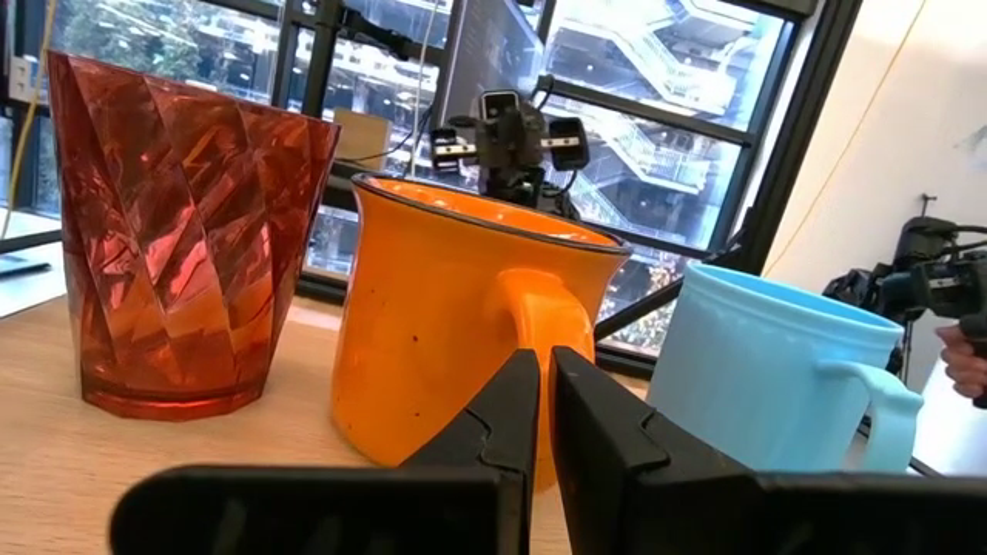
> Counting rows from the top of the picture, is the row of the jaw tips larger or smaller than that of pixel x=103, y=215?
The row number is larger for the jaw tips.
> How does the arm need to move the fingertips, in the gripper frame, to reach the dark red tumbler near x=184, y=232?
That's 10.9 centimetres to the left, 1.7 centimetres up and 5.5 centimetres forward.
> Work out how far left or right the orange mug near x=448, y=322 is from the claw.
Something like 2.6 centimetres to the left.
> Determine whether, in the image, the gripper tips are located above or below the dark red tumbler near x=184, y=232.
The gripper tips appear below the dark red tumbler near x=184, y=232 in the image.
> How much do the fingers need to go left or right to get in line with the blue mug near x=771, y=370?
9.1 centimetres to the right, more or less.
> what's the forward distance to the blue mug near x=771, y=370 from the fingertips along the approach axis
Roughly 6.6 centimetres ahead of the tips.
